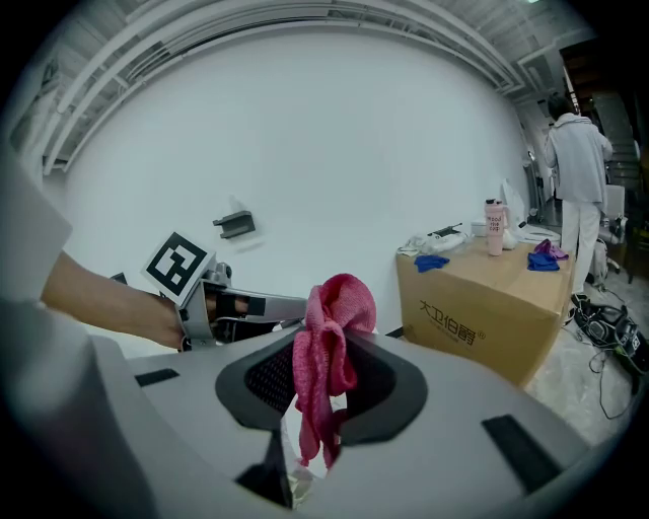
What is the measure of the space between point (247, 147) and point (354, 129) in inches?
22.48

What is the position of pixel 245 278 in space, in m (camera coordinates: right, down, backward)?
(-0.416, 0.111, -0.751)

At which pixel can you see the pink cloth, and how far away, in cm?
(328, 340), 9.6 cm

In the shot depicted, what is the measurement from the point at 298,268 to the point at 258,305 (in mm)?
640

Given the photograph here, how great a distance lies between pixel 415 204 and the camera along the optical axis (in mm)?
836

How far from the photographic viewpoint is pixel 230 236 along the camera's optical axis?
2.187 feet

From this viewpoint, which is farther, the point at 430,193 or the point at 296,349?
the point at 430,193

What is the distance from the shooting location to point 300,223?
74.7 centimetres

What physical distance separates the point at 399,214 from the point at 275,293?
0.83 metres

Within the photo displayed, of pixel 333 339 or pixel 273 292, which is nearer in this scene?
pixel 333 339

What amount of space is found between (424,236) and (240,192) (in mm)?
1058

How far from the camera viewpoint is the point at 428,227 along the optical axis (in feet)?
2.90

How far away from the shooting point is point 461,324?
0.46m

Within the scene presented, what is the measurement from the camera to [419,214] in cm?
85.4

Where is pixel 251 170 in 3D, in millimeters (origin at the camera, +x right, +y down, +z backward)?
(-357, -423, -652)

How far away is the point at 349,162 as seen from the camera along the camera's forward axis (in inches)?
28.58

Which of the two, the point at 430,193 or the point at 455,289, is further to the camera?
the point at 430,193

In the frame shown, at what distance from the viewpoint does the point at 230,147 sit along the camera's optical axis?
23.78 inches
